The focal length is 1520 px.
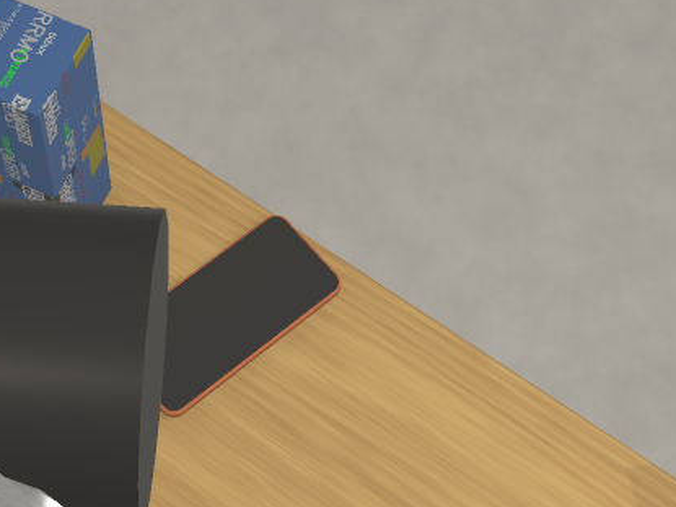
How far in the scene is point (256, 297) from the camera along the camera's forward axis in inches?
42.32

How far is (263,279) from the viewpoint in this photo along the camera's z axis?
1081mm

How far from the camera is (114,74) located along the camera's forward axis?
6.723ft

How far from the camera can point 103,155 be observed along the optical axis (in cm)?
105.5

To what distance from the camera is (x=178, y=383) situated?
1.044 m

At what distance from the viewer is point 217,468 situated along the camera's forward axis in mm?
1030

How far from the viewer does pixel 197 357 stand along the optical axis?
105.3 cm

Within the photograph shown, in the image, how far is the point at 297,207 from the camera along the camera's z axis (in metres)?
1.984
